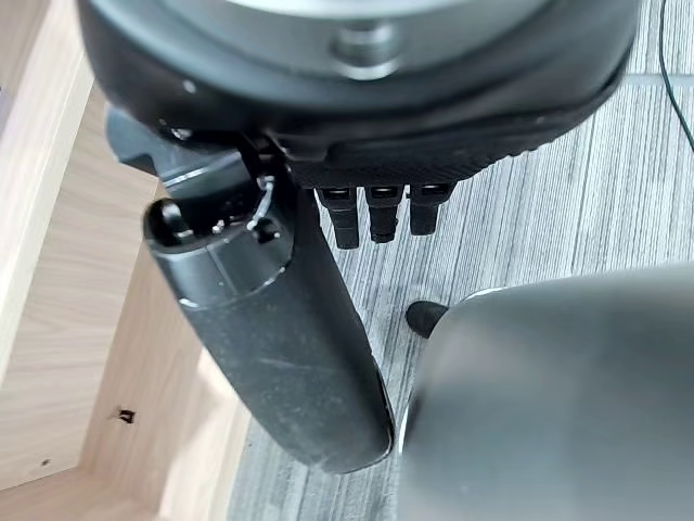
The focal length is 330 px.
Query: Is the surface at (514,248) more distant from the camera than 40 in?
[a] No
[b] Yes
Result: [a]
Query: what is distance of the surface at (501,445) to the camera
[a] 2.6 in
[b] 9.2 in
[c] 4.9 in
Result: [a]
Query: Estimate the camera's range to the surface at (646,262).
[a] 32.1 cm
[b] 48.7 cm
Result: [b]
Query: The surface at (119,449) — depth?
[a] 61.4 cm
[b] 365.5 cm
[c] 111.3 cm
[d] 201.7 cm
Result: [a]
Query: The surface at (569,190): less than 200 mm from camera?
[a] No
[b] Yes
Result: [a]
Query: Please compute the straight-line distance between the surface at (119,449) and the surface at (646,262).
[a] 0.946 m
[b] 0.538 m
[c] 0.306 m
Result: [a]
